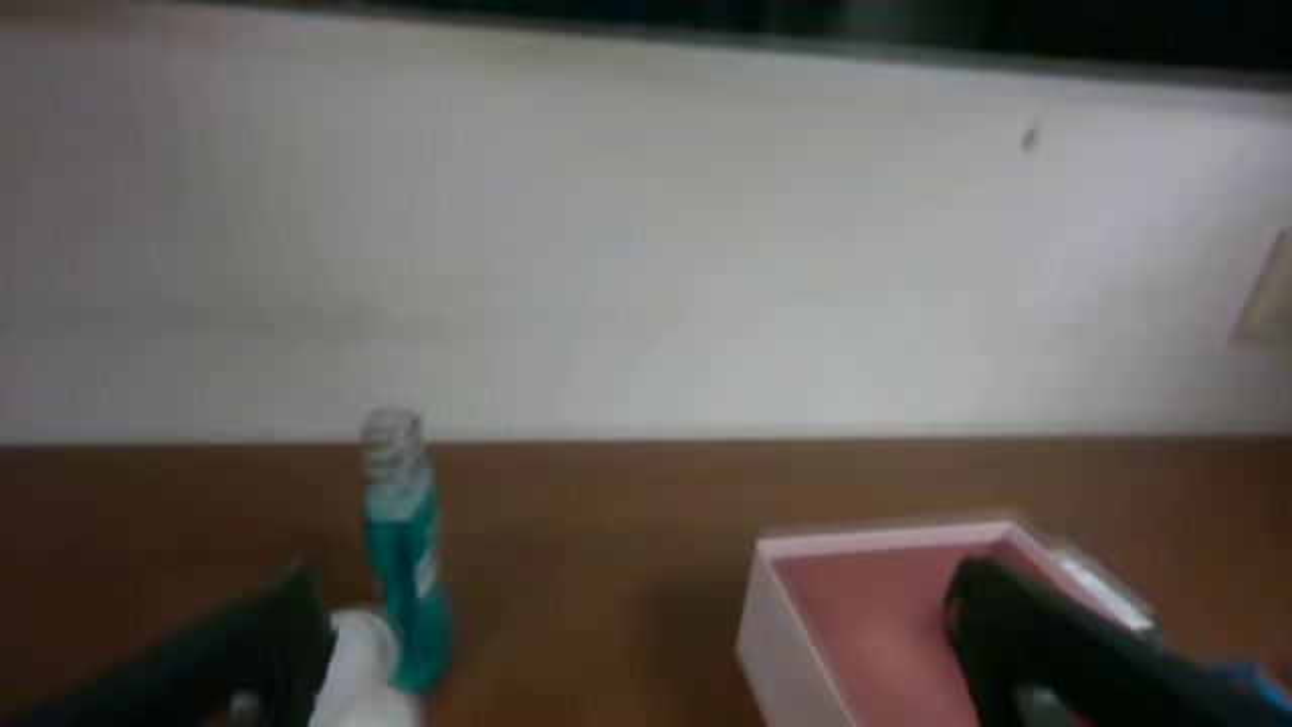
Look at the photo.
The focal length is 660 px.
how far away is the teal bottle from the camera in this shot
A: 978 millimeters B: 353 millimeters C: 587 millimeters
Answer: B
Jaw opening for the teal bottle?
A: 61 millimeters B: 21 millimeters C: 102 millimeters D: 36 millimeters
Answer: D
